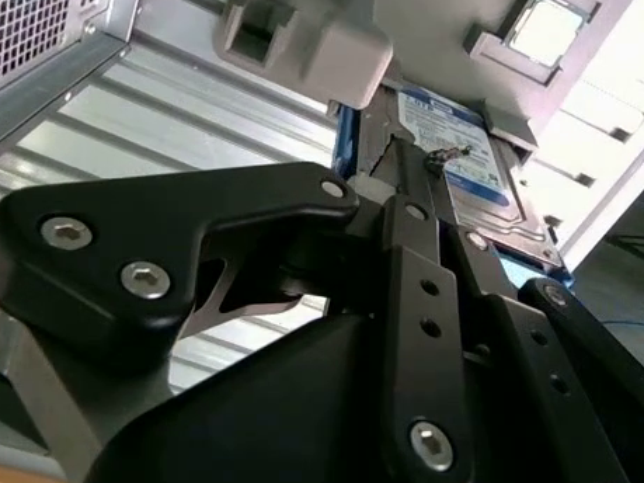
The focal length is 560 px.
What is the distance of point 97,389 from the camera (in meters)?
0.072

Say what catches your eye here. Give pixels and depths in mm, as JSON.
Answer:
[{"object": "disk", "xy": [480, 174], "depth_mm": 271}]

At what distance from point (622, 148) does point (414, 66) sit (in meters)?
0.158

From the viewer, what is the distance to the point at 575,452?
2.78 inches

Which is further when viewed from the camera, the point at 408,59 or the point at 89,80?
the point at 408,59

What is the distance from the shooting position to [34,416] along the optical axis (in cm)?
7.9

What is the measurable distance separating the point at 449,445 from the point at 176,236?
0.048m

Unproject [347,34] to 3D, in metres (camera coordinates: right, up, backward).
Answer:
(0.009, 0.075, -0.197)

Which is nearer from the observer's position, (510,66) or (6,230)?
(6,230)

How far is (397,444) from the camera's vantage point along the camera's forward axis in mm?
63

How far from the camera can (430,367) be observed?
0.076 meters

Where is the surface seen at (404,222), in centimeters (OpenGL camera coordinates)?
(1.7, 0.4, -11.6)

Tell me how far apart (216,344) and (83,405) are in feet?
1.471

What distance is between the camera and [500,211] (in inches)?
9.83

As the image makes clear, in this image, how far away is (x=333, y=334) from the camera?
8.5 centimetres

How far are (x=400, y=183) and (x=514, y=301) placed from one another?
4.7 cm

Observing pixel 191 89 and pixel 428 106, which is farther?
pixel 191 89

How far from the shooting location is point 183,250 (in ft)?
0.270
